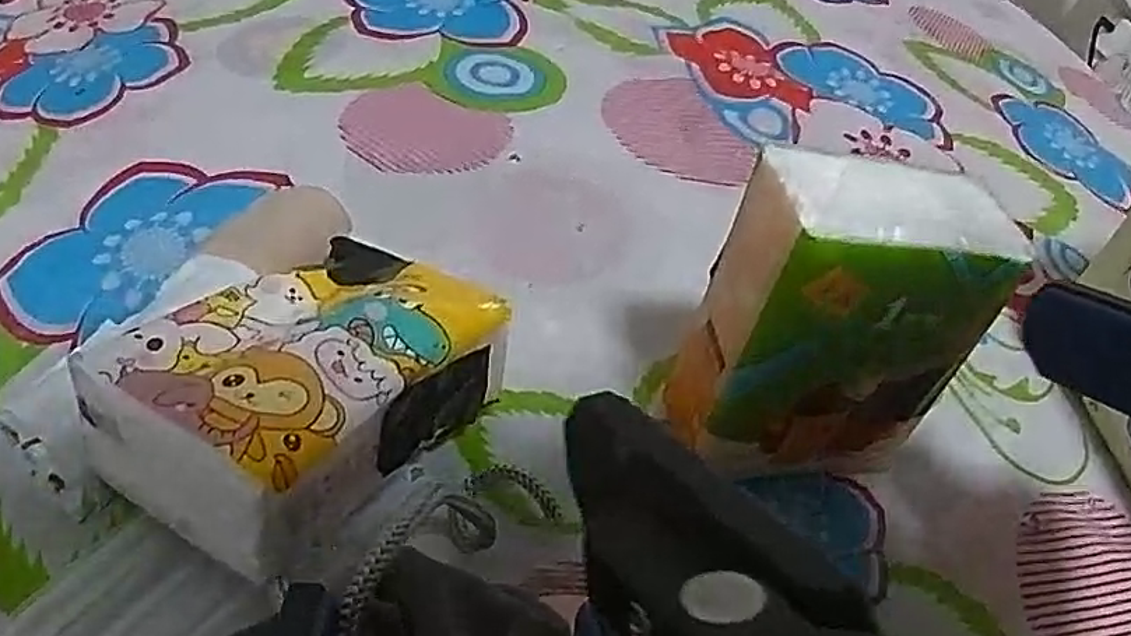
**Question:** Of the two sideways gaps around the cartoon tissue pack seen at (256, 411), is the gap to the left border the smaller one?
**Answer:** yes

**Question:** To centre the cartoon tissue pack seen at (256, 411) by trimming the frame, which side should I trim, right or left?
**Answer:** right

